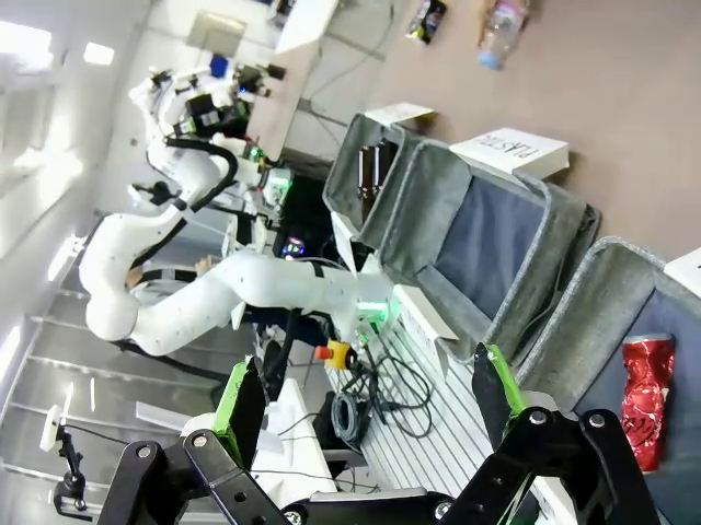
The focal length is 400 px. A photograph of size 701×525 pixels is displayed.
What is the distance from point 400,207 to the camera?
0.59 meters

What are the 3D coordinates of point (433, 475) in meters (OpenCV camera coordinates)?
(0.169, 0.378, 0.675)

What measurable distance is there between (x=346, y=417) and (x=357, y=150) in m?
0.65

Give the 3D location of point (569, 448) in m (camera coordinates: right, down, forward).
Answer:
(0.057, 0.044, 0.084)

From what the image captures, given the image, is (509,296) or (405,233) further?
(405,233)

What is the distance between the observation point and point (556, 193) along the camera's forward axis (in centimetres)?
34.1

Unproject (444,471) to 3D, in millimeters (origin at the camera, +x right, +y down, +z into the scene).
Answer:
(183, 359, 650)

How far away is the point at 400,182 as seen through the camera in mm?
622

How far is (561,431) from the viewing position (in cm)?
8.8

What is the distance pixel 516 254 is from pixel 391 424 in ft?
1.70

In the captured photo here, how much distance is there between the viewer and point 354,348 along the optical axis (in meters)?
0.98

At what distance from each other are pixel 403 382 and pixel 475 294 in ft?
1.16

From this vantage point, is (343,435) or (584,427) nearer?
(584,427)

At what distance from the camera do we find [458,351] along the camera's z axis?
0.44 meters

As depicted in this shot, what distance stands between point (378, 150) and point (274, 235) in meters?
1.41

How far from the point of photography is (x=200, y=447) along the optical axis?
3.60 inches

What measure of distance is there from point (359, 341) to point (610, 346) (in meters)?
0.68

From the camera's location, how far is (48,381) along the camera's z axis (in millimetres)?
2658

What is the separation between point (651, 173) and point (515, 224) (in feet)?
0.61

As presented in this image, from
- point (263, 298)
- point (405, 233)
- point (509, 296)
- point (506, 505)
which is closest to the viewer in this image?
point (506, 505)

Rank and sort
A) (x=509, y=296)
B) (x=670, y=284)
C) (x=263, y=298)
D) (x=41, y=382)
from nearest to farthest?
(x=670, y=284) < (x=509, y=296) < (x=263, y=298) < (x=41, y=382)

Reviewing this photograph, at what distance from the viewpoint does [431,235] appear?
59.2cm
